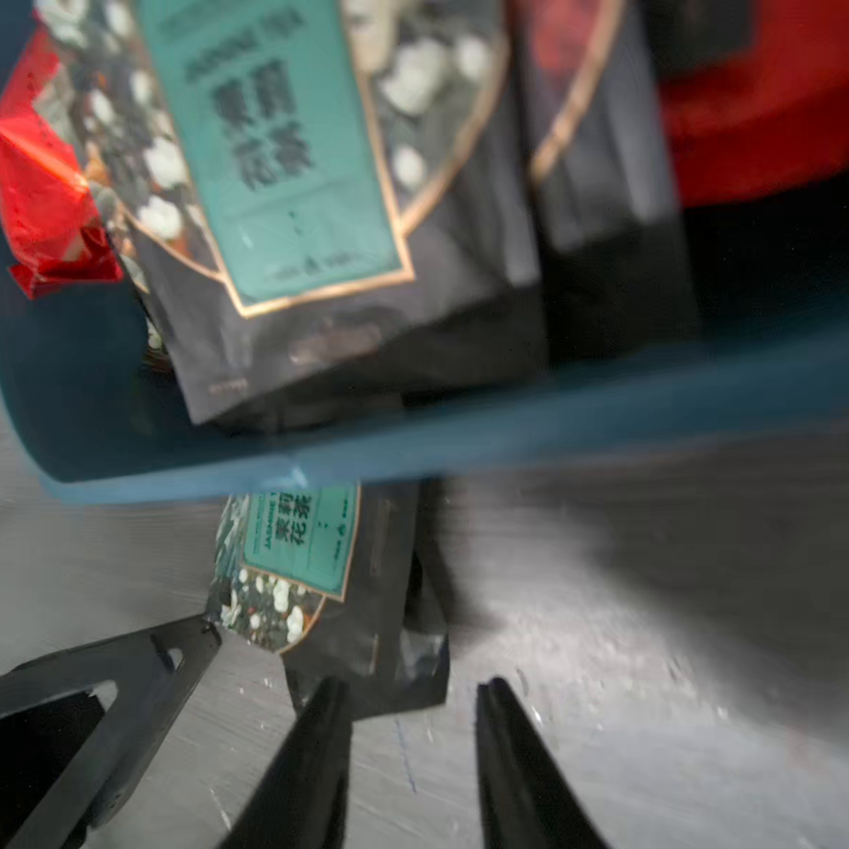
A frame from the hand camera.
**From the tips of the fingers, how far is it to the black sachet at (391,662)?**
36mm

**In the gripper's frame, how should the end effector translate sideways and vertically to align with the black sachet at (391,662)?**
10mm to the left, then 23mm down

